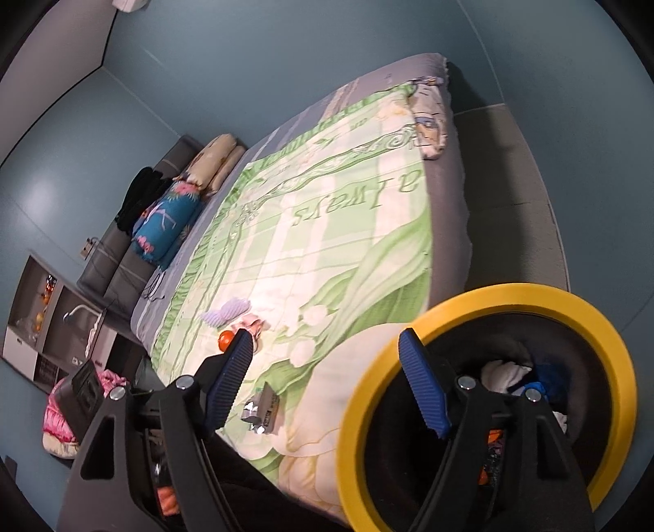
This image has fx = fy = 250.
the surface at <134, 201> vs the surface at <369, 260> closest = surface at <369, 260>
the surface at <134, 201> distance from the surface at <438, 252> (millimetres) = 1949
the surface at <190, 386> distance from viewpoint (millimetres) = 73
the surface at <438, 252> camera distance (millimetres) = 353
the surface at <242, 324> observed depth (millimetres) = 473
